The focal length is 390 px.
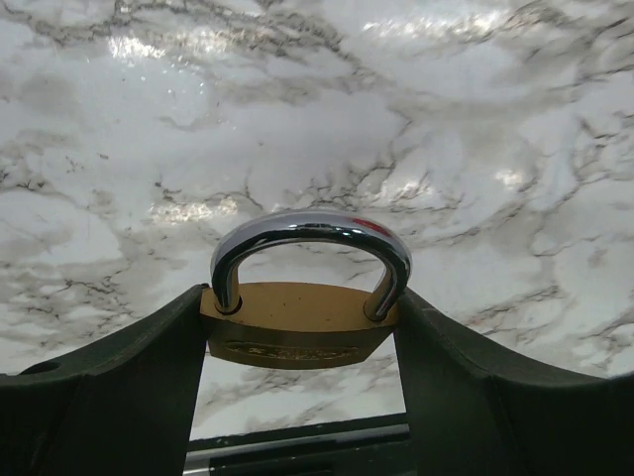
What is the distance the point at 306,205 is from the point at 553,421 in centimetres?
21.3

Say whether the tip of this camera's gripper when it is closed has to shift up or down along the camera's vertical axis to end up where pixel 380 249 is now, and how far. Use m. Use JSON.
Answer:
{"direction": "up", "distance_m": 0.017}

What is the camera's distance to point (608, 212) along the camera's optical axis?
0.28 m

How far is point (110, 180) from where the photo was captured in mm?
229

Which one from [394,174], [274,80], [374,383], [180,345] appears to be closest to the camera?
[180,345]

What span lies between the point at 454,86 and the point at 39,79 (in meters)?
0.23

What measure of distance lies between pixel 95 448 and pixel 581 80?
0.30 m

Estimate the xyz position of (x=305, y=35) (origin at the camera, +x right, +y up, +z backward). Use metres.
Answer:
(-0.008, 0.114, -0.211)

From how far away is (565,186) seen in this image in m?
0.27

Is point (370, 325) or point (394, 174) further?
point (394, 174)

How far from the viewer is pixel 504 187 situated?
0.871 ft

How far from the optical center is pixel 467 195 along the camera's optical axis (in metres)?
0.26

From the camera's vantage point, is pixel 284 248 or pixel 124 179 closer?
pixel 124 179

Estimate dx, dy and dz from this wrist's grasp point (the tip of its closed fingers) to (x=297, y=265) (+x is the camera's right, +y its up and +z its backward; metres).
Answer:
(-0.009, 0.003, -0.120)

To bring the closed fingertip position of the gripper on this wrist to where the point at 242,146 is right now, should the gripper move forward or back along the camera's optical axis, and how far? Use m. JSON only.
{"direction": "forward", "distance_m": 0.082}

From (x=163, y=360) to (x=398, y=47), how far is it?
0.20m

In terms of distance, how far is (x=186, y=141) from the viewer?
226 mm

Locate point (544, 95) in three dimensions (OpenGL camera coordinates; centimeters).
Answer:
(14.2, 9.3, -24.2)

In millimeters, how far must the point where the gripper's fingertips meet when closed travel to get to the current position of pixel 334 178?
116

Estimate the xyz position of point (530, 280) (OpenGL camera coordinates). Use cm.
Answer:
(16.5, -2.9, -30.1)

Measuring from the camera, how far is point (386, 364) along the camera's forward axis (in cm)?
31.7

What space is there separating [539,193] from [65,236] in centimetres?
31.6

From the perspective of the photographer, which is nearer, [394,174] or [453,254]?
[394,174]

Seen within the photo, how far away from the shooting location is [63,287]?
0.829 feet

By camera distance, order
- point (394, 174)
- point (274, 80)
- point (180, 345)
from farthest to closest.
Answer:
point (394, 174) > point (274, 80) > point (180, 345)

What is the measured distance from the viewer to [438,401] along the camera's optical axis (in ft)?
0.28

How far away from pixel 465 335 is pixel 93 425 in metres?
0.08
